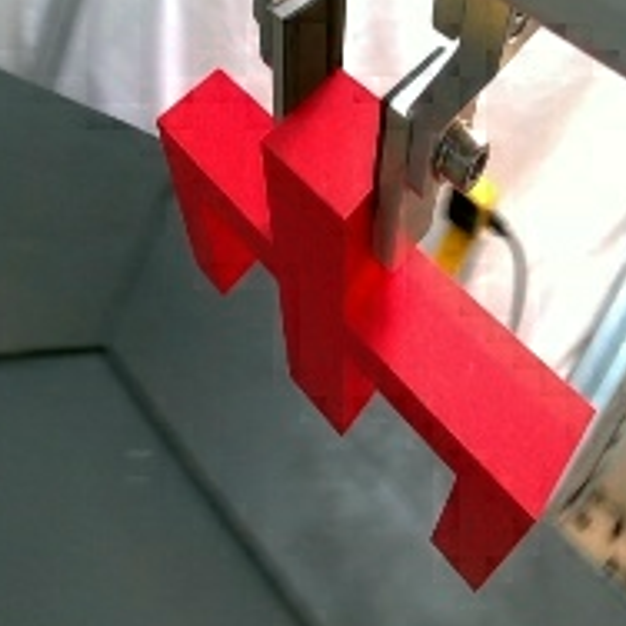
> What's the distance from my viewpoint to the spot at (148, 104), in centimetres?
That's 89.3 centimetres.
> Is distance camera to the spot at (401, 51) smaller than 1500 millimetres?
yes
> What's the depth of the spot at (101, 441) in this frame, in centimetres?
The depth is 47.3 centimetres.
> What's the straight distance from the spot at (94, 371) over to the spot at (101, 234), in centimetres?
That's roughly 11.5 centimetres.
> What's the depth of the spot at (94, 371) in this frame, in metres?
0.542 metres or so.
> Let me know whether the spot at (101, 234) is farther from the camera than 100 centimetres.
no
